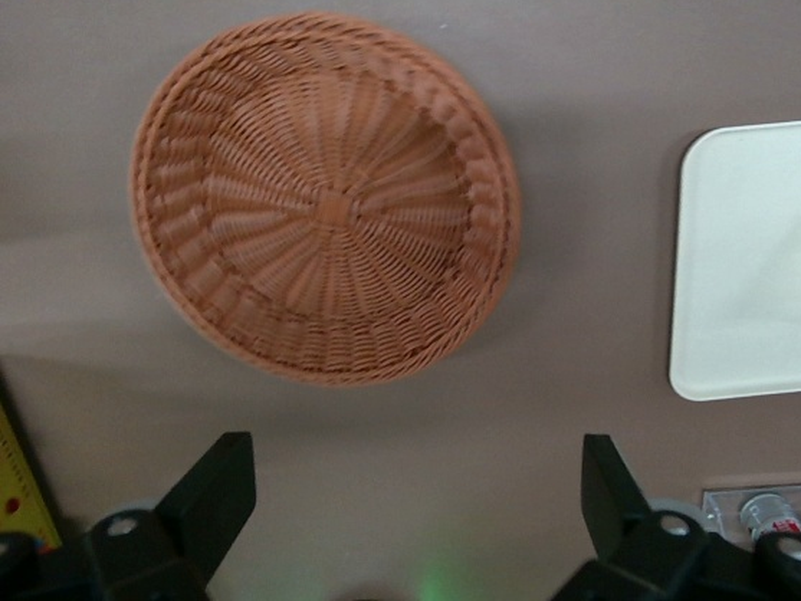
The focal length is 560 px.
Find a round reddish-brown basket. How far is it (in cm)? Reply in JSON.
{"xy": [324, 199], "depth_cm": 46.2}
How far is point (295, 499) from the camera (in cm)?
59.9
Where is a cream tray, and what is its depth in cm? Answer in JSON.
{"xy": [748, 272], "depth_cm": 50.5}
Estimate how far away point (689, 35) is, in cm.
43.0
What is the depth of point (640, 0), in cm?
42.0
